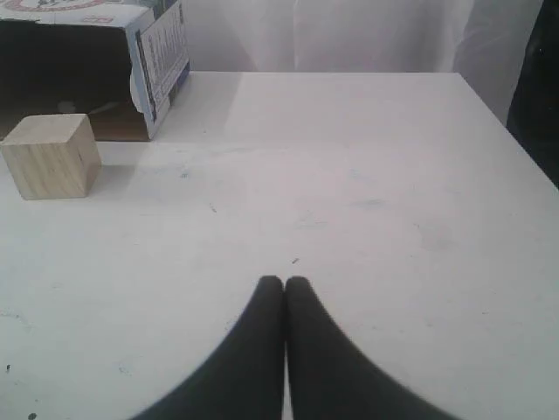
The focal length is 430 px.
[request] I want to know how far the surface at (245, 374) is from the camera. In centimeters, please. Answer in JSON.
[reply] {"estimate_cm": 6.6}
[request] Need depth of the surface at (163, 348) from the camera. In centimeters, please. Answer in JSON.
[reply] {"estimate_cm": 29.1}
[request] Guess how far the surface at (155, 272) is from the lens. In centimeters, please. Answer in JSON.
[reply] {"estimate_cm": 35.0}
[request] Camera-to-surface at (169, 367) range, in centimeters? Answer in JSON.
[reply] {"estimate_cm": 27.9}
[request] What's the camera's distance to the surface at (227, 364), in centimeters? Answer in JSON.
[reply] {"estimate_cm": 7.0}
